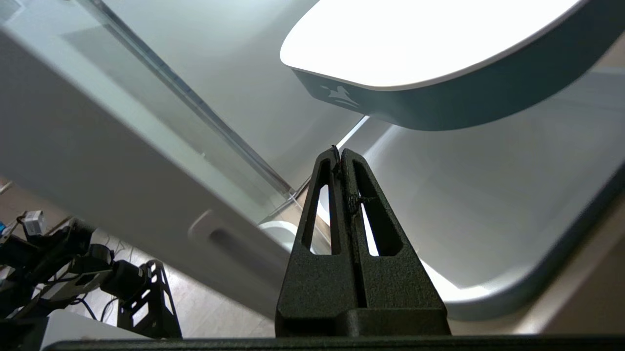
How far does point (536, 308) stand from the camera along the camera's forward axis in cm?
29.8

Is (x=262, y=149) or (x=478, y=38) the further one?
(x=262, y=149)

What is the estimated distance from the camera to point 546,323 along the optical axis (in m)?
0.292

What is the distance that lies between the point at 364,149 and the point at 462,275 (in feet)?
0.960

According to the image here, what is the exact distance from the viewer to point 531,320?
0.295 meters

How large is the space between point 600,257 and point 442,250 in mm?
155

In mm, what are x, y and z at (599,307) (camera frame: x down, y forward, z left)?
(121, 294, -263)

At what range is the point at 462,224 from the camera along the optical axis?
1.394 feet

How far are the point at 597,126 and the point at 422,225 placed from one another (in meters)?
0.247

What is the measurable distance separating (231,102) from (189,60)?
0.280ft

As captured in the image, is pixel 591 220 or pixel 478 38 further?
pixel 591 220

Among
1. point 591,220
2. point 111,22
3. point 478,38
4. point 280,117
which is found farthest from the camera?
point 280,117

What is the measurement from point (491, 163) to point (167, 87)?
1.591 ft

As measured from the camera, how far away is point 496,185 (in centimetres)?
43.6

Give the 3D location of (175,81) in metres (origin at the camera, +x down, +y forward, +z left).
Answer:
(-0.140, 0.472, 0.205)

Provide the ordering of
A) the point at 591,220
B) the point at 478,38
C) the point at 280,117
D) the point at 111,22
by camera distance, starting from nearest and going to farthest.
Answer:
the point at 478,38
the point at 591,220
the point at 111,22
the point at 280,117

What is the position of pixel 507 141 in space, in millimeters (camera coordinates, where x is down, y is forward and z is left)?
(-51, 468, -284)

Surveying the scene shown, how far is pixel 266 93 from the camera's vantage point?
1.782 feet

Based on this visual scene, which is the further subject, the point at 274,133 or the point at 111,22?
the point at 274,133

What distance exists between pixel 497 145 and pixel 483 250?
0.178 metres

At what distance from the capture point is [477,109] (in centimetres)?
24.4

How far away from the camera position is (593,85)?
16.44 inches

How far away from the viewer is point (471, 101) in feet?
0.782
